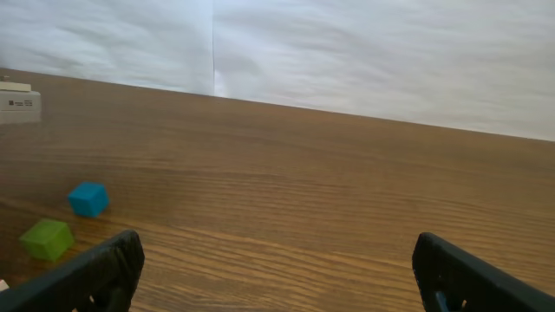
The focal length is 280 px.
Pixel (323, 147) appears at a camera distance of 49.5 centimetres.
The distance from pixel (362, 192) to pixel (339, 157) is 9.0 centimetres.
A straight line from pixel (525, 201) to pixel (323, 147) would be 30.4 centimetres long.
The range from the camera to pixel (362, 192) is 39.9 centimetres.
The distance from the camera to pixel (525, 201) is 41.0 centimetres.
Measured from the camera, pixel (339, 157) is 47.2 centimetres away.
